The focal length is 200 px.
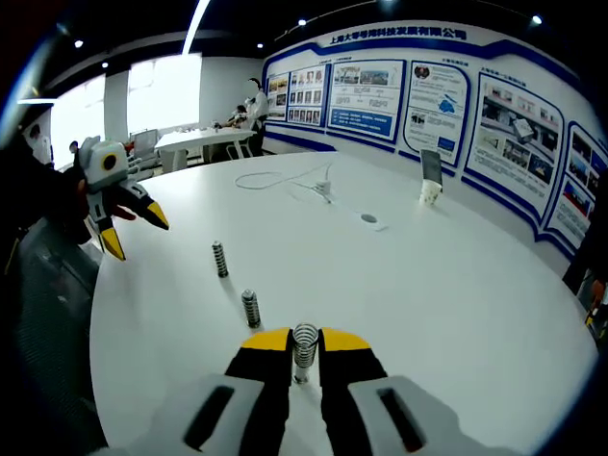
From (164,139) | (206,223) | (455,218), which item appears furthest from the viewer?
(164,139)

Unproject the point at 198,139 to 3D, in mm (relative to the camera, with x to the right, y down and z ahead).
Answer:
(-1122, -955, 1806)

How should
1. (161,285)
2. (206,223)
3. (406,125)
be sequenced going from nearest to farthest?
1. (161,285)
2. (206,223)
3. (406,125)

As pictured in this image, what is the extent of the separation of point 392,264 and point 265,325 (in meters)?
0.237

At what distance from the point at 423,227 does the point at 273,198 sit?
1.309 feet

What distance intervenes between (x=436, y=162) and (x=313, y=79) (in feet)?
8.375

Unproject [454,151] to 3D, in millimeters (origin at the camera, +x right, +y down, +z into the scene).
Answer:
(1416, -738, 1428)

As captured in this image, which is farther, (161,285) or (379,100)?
(379,100)

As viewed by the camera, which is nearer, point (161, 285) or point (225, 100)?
point (161, 285)

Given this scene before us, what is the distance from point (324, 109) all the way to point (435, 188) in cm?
266.6

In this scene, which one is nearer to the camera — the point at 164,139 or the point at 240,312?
the point at 240,312

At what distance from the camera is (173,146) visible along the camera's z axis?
1682 millimetres

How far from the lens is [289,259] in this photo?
32.4cm

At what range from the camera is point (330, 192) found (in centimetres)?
58.5

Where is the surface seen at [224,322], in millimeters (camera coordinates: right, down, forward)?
(-96, 113, 212)

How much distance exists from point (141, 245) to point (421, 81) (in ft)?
7.874

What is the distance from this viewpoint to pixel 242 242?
35.1 centimetres

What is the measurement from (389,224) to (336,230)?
143 millimetres

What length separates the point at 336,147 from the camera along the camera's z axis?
9.003 feet

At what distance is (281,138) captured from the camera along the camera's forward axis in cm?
381.4

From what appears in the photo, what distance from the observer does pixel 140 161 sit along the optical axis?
213.3cm

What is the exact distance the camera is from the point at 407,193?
671 millimetres

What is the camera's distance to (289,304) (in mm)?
247
